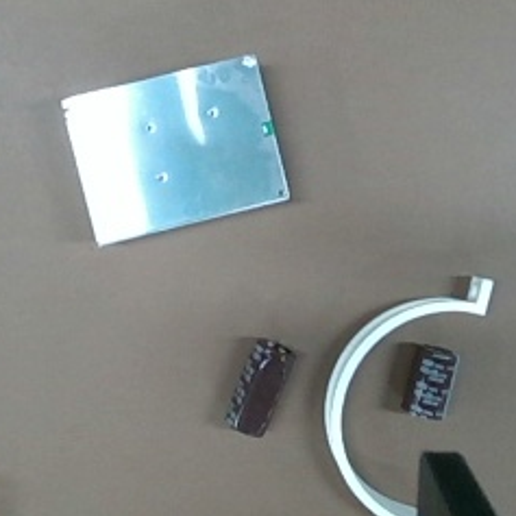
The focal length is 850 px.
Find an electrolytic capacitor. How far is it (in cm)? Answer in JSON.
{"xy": [427, 382], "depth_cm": 57.4}
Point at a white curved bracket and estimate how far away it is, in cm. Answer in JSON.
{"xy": [334, 410], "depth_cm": 57.6}
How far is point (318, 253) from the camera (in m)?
0.60
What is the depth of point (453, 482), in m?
0.14
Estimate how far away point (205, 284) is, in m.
0.59
